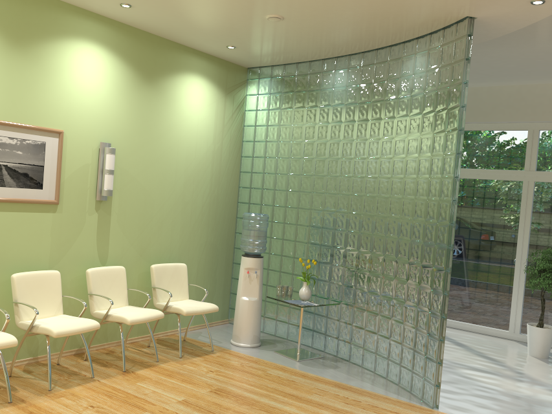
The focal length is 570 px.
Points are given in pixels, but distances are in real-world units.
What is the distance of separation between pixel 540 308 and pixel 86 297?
5.89 metres

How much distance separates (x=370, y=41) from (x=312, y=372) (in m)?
3.37

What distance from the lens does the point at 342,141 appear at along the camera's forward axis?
6439 millimetres

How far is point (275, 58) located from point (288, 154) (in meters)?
1.15

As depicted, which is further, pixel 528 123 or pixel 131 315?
pixel 528 123

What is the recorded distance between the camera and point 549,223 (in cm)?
781

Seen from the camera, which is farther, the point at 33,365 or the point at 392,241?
the point at 392,241

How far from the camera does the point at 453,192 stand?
194 inches

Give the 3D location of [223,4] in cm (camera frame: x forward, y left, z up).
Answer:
(503, 46, 177)

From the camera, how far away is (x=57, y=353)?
5.45m

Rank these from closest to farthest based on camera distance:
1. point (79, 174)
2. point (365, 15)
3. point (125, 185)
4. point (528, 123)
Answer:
point (365, 15) < point (79, 174) < point (125, 185) < point (528, 123)

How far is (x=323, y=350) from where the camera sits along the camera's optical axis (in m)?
6.50

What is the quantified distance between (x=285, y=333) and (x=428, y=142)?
2.95 metres

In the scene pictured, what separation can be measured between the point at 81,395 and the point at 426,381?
2943 millimetres

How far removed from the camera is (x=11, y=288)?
4.85 metres

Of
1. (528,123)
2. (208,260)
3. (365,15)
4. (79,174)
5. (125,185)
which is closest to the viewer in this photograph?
(365,15)

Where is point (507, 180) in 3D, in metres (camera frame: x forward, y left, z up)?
(8.11, -3.23, 0.37)

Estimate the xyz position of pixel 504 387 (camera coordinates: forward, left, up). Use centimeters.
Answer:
(576, -227, -180)

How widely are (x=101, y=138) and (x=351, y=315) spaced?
3.20 metres

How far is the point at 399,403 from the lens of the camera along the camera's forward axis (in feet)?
16.5

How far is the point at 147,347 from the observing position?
609 centimetres

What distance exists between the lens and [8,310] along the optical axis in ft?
16.5

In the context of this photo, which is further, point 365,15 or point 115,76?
point 115,76
